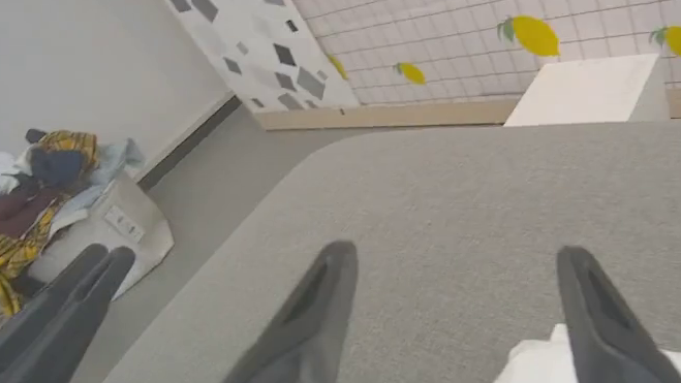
**how far between the point at (426,56) and the box at (117,230)
In m, please.**
0.92 meters.

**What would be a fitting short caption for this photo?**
Heaped clothes and a lemon-patterned wall

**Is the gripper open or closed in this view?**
Open, with fingers spread apart

**What's the front-to-back distance from the box at (117,230) to the point at (154,22), relative to the camera, in m?**
0.37 meters.

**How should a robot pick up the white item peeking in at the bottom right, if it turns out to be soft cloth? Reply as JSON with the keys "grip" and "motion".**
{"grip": "pinch a raised fold gently between the fingers", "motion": "lift slowly straight up so it does not snag"}

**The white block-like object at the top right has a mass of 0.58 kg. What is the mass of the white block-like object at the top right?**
Its mass is 0.58 kg.

